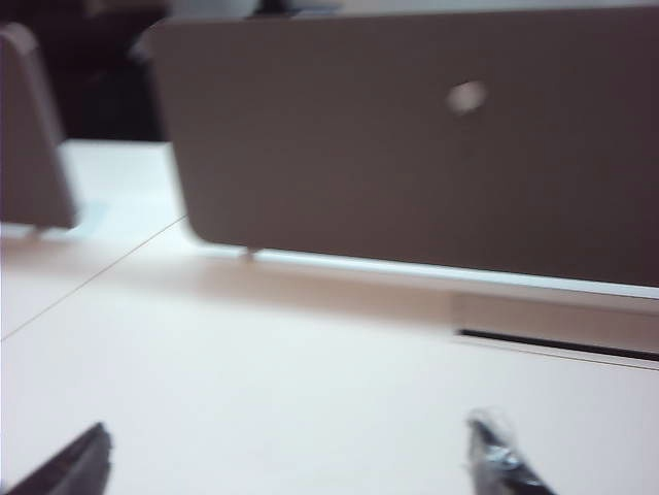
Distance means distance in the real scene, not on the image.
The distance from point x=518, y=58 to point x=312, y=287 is 38.1cm.
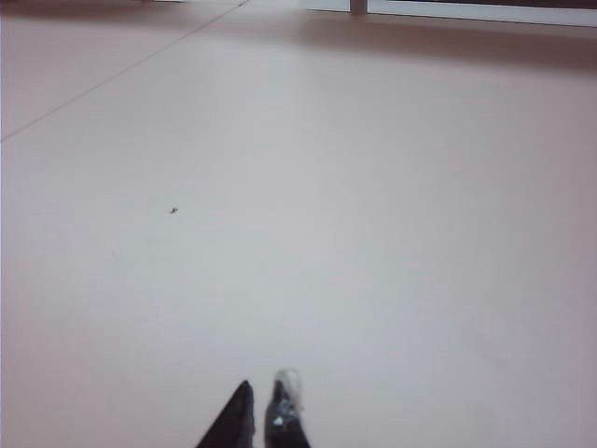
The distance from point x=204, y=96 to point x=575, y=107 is 34.3cm.
